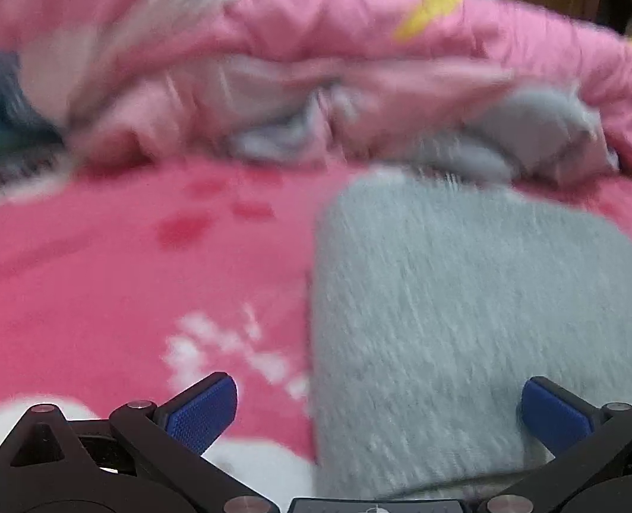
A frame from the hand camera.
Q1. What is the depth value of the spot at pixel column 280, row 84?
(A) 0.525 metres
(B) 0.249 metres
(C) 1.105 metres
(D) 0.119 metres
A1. (A)

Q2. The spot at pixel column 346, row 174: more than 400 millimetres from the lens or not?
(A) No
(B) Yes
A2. (B)

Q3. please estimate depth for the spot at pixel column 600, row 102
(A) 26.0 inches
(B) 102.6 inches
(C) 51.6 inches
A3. (A)

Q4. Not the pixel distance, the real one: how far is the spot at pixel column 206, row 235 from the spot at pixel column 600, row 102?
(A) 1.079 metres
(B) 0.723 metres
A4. (B)

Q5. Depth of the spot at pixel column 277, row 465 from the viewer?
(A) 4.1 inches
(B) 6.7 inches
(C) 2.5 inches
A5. (B)

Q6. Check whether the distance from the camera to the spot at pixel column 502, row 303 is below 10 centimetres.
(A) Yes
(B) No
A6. (B)

